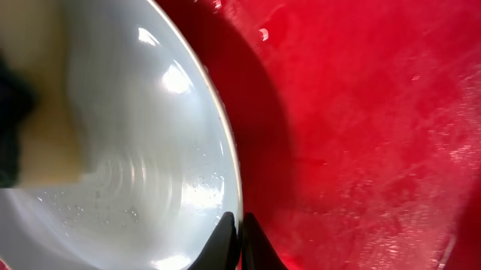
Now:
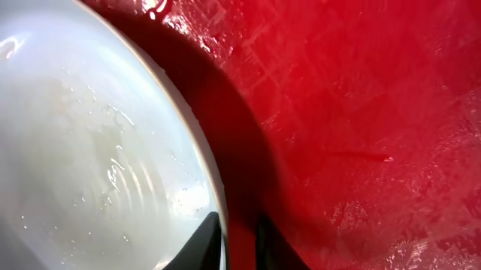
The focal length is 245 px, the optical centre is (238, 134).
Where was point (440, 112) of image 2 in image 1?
[358, 124]
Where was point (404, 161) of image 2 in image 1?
[336, 164]
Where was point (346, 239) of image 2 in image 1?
[298, 230]
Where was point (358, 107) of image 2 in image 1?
[297, 122]
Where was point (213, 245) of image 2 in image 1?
on the gripper
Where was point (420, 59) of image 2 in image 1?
[339, 83]
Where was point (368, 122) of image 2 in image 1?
[306, 133]
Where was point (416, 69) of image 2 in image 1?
[337, 91]
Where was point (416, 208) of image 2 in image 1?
[349, 201]
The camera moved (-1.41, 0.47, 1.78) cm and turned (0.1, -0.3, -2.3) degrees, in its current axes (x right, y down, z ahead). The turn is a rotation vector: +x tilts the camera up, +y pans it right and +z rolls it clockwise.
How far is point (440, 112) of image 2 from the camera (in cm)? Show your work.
In image 1: (358, 124)
Lens distortion: small
With the camera's turn undone = (358, 124) rotated by (-0.1, 0.3, 2.3) degrees = (360, 129)
Disparity in x = 360 - 440 = -80 px
Pixels from centre = 360 - 238 = 122 px
Depth = (focal length · move right - pixels from centre · move ahead) / disparity = (245 · (-1.41) - 122 · 1.78) / (-80) = (-345.45 - 217.16) / (-80) = -562.61 / (-80) = 7.0 cm
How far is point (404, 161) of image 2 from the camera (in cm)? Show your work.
In image 1: (336, 164)
Lens distortion: small
With the camera's turn undone = (336, 164) rotated by (-0.1, 0.3, 2.3) degrees = (336, 168)
Disparity in x = 336 - 404 = -68 px
Pixels from centre = 336 - 238 = 98 px
Depth = (focal length · move right - pixels from centre · move ahead) / disparity = (245 · (-1.41) - 98 · 1.78) / (-68) = (-345.45 - 174.44) / (-68) = -519.89 / (-68) = 7.6 cm
